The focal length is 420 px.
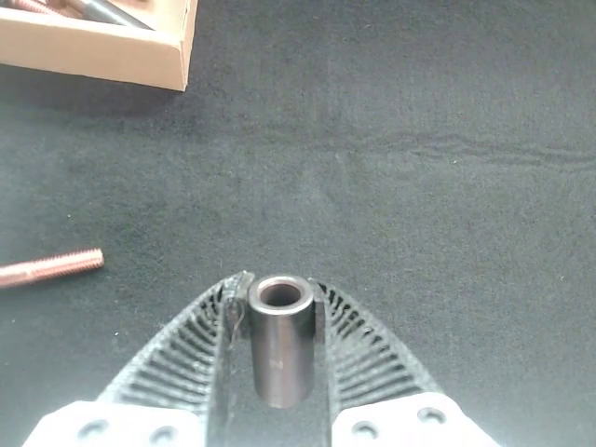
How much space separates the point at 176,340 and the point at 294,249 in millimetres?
141

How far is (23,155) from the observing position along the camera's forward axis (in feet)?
0.719

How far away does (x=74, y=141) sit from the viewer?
0.226 meters

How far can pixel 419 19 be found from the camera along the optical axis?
0.296 meters

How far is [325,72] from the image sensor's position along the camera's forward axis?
269 millimetres

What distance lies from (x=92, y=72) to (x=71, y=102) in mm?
21

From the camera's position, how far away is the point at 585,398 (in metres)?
0.247

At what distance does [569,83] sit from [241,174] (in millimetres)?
255

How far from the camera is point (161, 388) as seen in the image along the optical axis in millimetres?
85

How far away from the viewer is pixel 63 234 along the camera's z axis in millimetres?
213

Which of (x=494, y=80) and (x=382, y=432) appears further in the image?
(x=494, y=80)

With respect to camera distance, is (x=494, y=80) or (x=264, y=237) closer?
(x=264, y=237)

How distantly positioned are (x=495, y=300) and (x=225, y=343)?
0.205 metres

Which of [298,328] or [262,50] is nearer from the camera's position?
[298,328]

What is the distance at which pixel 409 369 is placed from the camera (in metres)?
0.091

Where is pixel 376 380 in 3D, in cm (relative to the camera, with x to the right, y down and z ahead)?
(1.7, 3.4, 8.9)

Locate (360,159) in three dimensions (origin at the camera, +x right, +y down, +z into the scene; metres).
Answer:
(0.041, -0.035, 0.258)

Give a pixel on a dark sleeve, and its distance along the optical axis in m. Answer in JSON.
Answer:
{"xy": [278, 349], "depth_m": 0.118}
